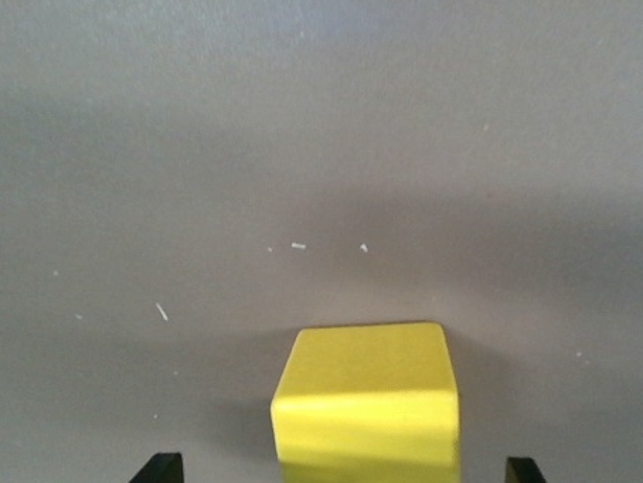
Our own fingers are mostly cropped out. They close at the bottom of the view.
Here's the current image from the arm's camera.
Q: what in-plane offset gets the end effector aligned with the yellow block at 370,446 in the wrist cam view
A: Right: 0.3 inches and up: 0.6 inches.
